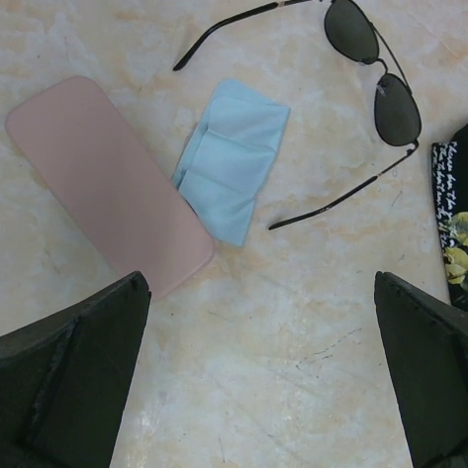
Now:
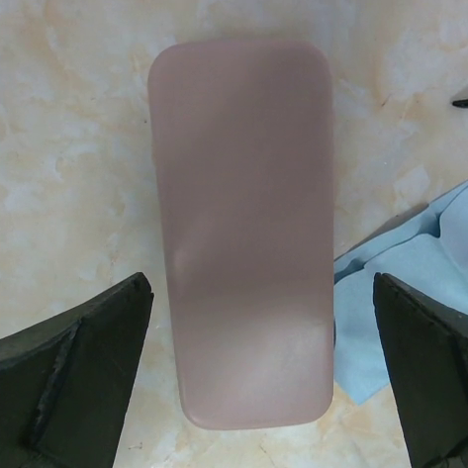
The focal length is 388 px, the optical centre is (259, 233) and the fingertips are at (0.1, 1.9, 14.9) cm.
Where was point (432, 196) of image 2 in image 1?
[198, 117]
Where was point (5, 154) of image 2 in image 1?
out of view
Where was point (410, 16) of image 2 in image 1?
[124, 44]
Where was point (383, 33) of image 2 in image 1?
[117, 58]
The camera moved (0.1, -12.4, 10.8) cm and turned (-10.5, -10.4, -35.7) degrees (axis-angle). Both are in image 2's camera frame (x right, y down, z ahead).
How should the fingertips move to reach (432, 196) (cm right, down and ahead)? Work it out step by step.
Match in image 1: (198, 117)
Lens distortion: small
Without the rotation = (198, 117) rotated by (10.5, 10.4, 35.7) degrees = (371, 44)
Parallax in y = 44 − 196 = -152 px
Pixels from centre = 44 − 233 = -189 px
Depth = (focal length × move down − pixels from centre × move ahead) ÷ parallax = (388 × (-12.4) − (-189) × 10.8) ÷ (-152) = (-4811.2 − (-2041.2)) ÷ (-152) = -2770 ÷ (-152) = 18.2 cm
Right of the camera = (x − centre x) × depth ÷ focal length = (432 − 259) × 18.2 ÷ 388 = 8.1 cm
Down from the camera = (y − centre y) × depth ÷ focal length = (196 − 233) × 18.2 ÷ 388 = -1.7 cm
From the fingertips = (right, down, depth) − fingertips = (8.1, -1.7, 18.2) − (0.1, 1.9, 14.9) = (8.0, -3.6, 3.3) cm
Between the fingers? no
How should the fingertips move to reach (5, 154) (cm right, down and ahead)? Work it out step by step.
Match in image 1: out of view, so can't triangulate
Depth by eye ≈ 16.9 cm
Right of the camera = (x − centre x) × depth ÷ focal length = (5 − 259) × 16.9 ÷ 388 = -11.1 cm
Down from the camera = (y − centre y) × depth ÷ focal length = (154 − 233) × 16.9 ÷ 388 = -3.4 cm
From the fingertips = (right, down, depth) − fingertips = (-11.1, -3.4, 16.9) − (0.1, 1.9, 14.9) = (-11.2, -5.3, 2.0) cm
Between the fingers? no
